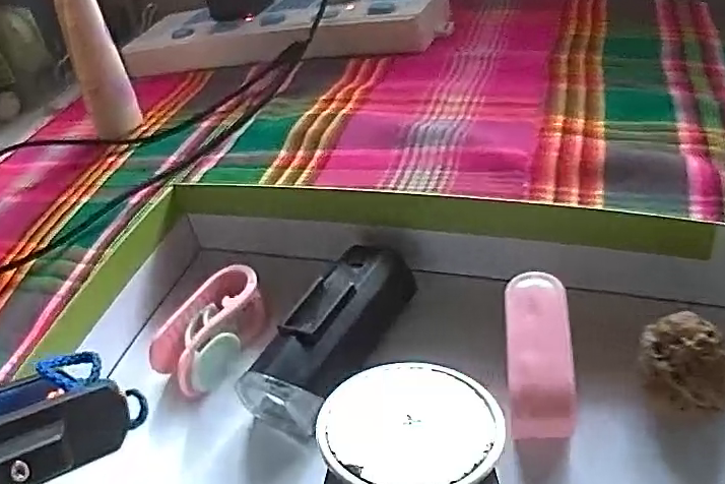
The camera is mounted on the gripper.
**Suppose a toss meant for the pink clip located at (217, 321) hit the walnut instead. Did it go wide to the right or left of the target, as seen by the camera?**
right

**Asked which side of the pink clip the walnut is on, which answer would be a lie, left or right?**
left

**Imagine wiping the image blank with a sideways stroke beginning at the right border. Does the pink holder located at (534, 298) vanish ahead of the centre point?**
yes

